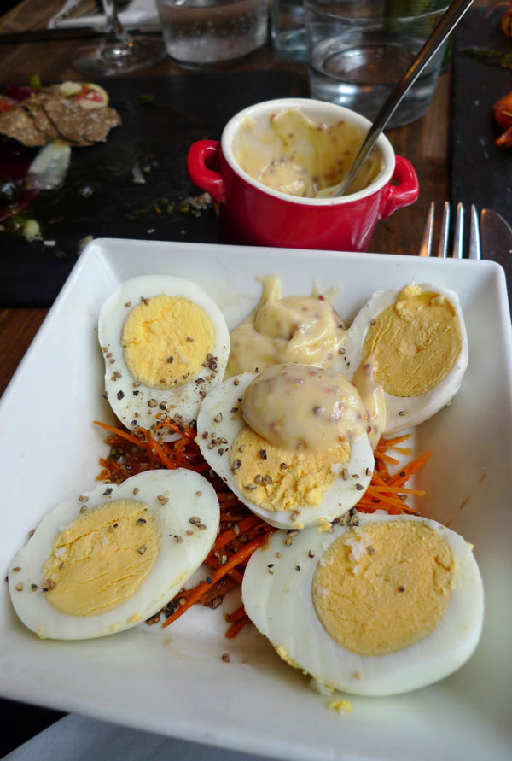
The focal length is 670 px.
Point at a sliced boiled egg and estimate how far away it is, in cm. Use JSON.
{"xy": [369, 601], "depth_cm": 17.2}
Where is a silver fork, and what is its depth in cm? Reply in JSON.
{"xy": [456, 234], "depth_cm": 27.5}
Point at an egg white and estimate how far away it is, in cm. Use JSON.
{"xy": [335, 661], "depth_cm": 16.6}
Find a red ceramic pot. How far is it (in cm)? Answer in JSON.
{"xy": [293, 211], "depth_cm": 22.0}
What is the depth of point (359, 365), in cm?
22.4
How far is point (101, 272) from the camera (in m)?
0.23
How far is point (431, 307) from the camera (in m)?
0.22
